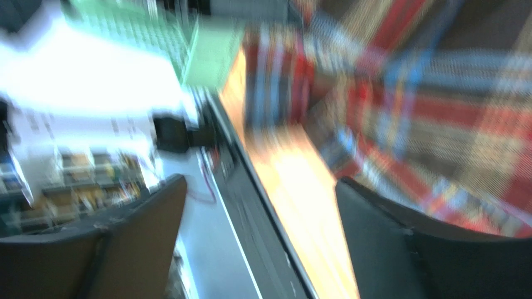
how far in front of the tool tip is the plaid shirt at (400, 77), along the approach
14.1 cm
Tell me the sideways distance I'd have to cover to line up with the plaid shirt at (400, 77).
right by 13.7 cm
